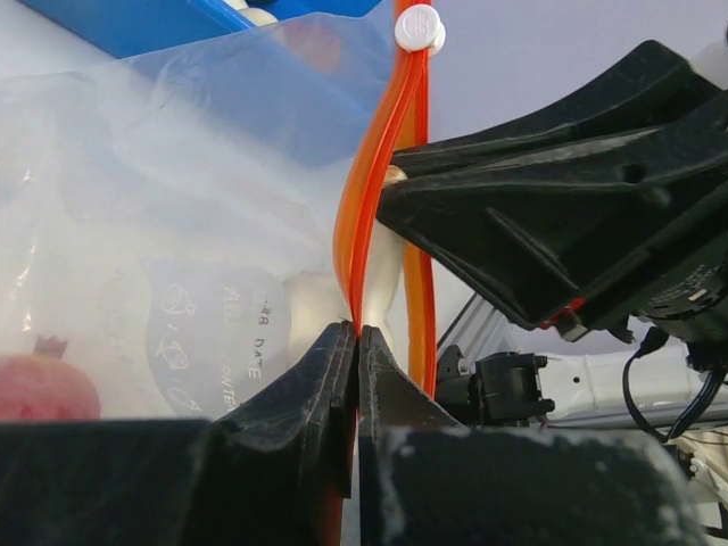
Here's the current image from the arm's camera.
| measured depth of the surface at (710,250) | 16.5 centimetres. |
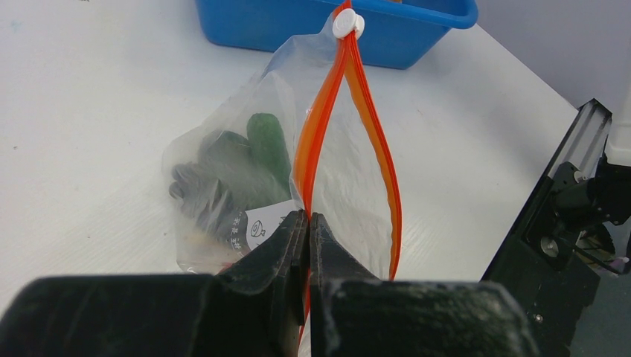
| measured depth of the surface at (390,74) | 51.9 centimetres. |
